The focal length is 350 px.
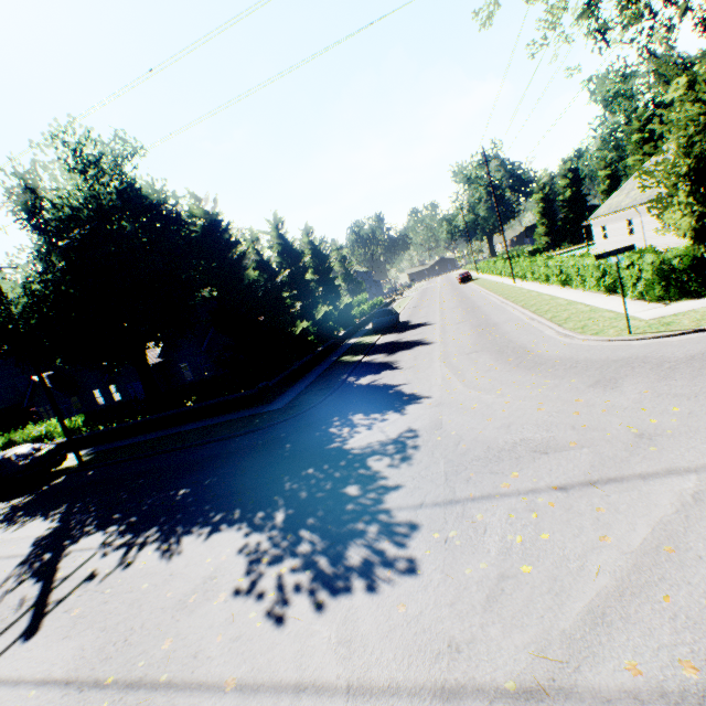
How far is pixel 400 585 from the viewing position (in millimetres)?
4422

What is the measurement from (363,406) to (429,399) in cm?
233

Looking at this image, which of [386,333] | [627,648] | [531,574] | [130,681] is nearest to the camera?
[627,648]

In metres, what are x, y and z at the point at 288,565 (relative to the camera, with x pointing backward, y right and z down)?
(-5.40, -0.99, 3.25)

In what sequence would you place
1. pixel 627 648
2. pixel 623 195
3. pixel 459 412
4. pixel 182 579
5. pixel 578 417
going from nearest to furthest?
pixel 627 648 < pixel 182 579 < pixel 578 417 < pixel 459 412 < pixel 623 195

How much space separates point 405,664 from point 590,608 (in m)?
1.90

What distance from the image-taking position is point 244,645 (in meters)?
4.27

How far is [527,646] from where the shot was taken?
3.31m

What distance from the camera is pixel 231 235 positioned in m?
17.7

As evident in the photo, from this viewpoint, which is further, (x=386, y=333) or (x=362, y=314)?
(x=362, y=314)

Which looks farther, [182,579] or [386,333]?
[386,333]

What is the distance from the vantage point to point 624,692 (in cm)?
279

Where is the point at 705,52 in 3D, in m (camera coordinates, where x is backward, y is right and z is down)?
(-45.38, 45.30, -38.64)

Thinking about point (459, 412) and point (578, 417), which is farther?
point (459, 412)

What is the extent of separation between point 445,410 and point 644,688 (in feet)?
21.6

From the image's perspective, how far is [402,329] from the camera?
87.2 feet

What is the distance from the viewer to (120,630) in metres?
5.18

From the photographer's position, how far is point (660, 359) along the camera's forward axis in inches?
324

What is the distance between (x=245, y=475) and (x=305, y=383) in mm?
8890

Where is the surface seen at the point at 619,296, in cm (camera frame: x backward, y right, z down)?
(-1502, 1134, -242)

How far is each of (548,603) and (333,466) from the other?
516 centimetres

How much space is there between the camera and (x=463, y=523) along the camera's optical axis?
512 centimetres

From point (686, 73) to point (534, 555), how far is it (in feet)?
36.8
